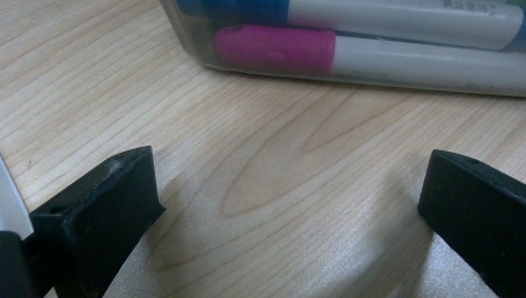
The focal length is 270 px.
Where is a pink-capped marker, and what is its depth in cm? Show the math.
Pixel: (254, 47)
Opposite edges: (368, 80), (372, 40)
Span in pixels = sqrt((372 - 368)^2 + (80 - 40)^2) = 40 px
Actual span: about 1.5 cm
Depth = focal length * actual span / span in pixels = 270 * 1.5 / 40 = 10.1 cm
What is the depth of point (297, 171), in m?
0.104
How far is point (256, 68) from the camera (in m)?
0.112
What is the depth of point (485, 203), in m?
0.065
